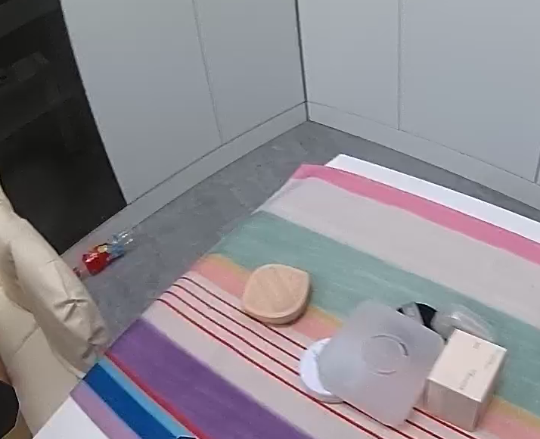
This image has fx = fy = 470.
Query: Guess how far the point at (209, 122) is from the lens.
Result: about 1.533 m
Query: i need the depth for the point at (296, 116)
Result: about 1.774 m
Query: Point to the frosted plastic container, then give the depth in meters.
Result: (380, 367), 0.330 m
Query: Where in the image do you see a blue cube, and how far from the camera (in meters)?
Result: I'd need a view that shows the blue cube, and this one doesn't.
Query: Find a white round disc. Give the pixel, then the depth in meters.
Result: (311, 375), 0.367 m
